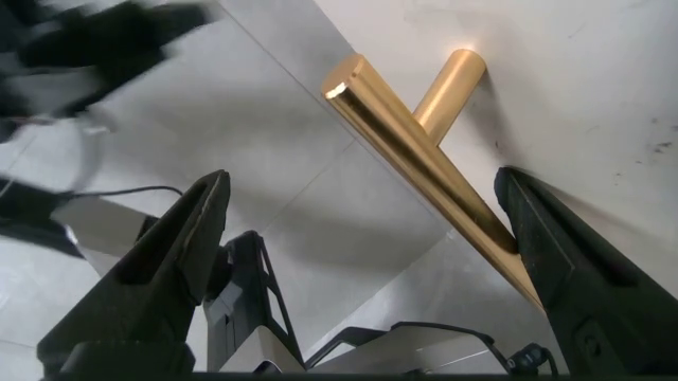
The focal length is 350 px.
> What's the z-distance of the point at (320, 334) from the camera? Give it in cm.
~100.7 centimetres
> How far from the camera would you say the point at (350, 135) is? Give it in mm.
~678 millimetres
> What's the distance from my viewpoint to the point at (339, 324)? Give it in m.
~0.991 metres
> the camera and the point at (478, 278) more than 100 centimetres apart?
no
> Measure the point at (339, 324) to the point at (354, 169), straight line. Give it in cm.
~51.0 centimetres
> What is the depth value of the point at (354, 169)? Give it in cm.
~72.0 centimetres
